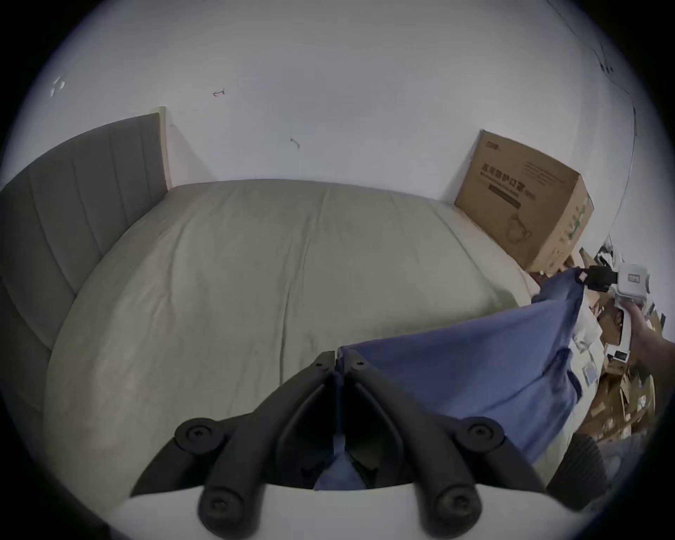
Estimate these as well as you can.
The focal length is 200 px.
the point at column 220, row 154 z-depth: 0.66 m
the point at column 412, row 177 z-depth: 0.89 m
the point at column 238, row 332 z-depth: 0.26 m
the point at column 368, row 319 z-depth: 0.32 m
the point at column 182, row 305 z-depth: 0.27 m
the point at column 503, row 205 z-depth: 0.70 m
